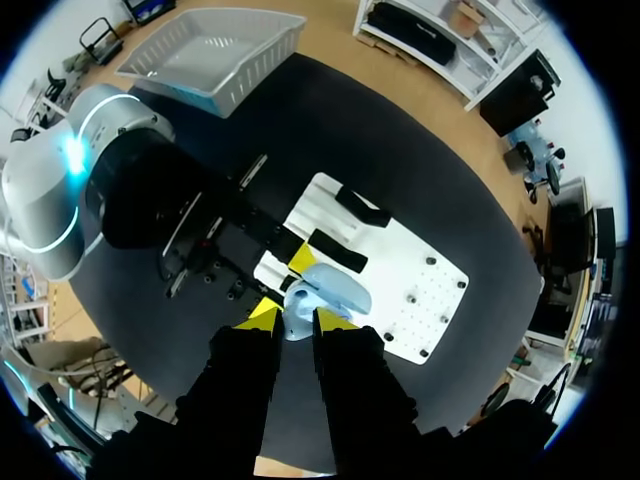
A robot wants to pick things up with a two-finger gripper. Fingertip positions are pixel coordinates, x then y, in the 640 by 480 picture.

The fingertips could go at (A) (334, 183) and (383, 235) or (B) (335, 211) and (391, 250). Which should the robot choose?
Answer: A

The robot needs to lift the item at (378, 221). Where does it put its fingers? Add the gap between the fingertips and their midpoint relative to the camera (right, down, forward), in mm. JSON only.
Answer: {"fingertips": [[349, 224], [366, 197]], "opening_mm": 43, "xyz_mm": [65, -28, 257]}

